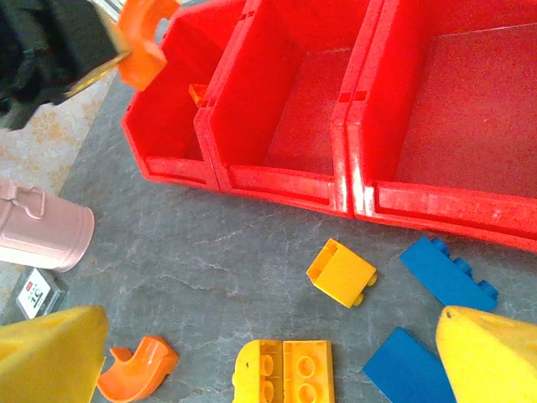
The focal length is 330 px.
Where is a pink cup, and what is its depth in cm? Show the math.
Location: (42, 235)
Endpoints: (36, 267), (48, 193)
Apparent span = √((48 − 36)² + (267 − 193)²) = 75 px
True span ≈ 9.3 cm
Depth = focal length × true span / apparent span = 330 × 9.3 / 75 = 40.9 cm
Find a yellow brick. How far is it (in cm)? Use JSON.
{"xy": [285, 368], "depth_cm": 21.7}
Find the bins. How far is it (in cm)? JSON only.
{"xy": [353, 117], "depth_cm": 18.2}
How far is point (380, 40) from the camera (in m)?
0.192
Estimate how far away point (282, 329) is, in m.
0.243
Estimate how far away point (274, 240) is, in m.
0.275
